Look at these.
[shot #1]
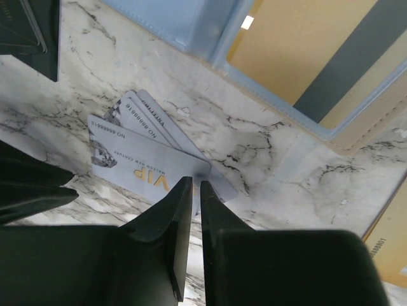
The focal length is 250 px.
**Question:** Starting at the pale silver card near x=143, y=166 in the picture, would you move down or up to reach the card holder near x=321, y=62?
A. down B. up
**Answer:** B

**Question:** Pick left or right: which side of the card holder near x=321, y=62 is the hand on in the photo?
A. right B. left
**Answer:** B

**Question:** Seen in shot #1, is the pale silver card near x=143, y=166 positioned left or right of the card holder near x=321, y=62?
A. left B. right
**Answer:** A

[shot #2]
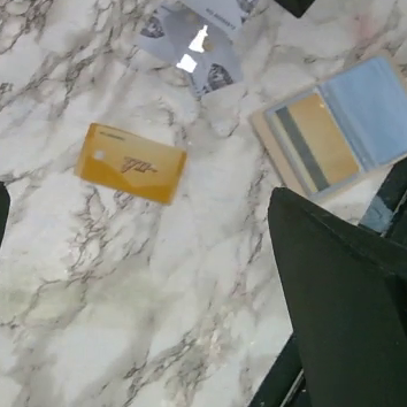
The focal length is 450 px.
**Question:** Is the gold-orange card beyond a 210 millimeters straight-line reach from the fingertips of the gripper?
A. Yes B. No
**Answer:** A

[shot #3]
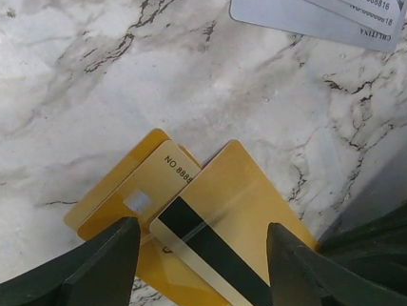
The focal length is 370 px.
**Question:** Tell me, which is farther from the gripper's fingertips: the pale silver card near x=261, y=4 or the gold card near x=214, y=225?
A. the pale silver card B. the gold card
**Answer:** A

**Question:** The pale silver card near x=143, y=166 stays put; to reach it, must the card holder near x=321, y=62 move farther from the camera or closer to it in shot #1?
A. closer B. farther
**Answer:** B

